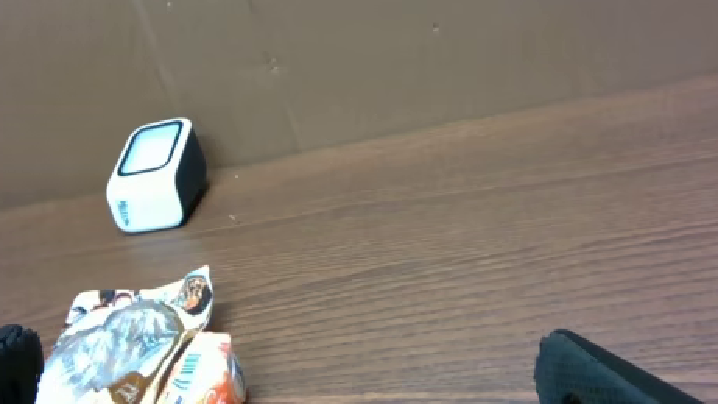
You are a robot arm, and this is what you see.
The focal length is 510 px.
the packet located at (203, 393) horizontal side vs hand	left
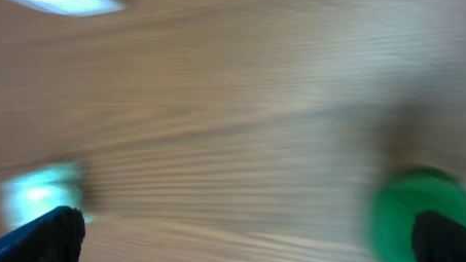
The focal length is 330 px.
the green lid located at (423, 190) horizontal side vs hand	right
